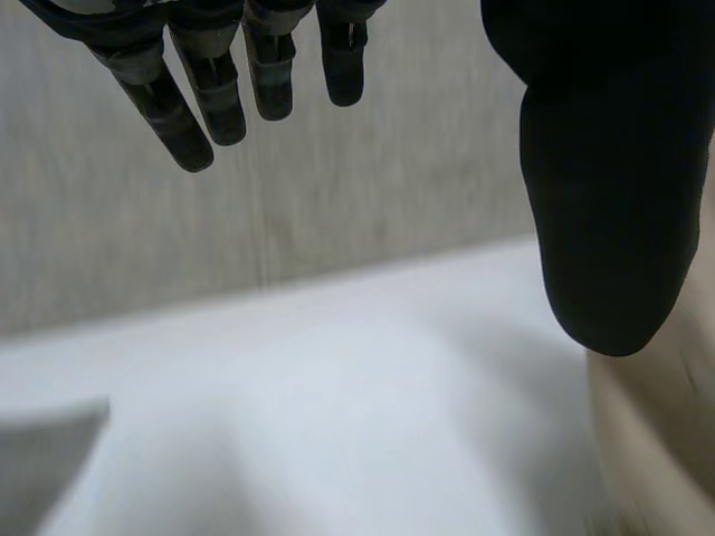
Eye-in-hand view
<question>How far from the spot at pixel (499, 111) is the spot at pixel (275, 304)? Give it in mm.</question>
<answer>Looks like 543 millimetres.</answer>
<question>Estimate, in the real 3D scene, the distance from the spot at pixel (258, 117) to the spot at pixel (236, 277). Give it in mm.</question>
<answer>The distance is about 236 millimetres.</answer>
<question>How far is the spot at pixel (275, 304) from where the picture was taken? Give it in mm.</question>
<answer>Estimated at 627 millimetres.</answer>
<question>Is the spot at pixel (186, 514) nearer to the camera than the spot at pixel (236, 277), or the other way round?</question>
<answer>Should be the spot at pixel (186, 514).</answer>
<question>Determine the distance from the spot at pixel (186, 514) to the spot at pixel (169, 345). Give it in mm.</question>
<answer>It's about 263 millimetres.</answer>
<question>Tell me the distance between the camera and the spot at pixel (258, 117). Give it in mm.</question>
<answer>It's about 620 millimetres away.</answer>
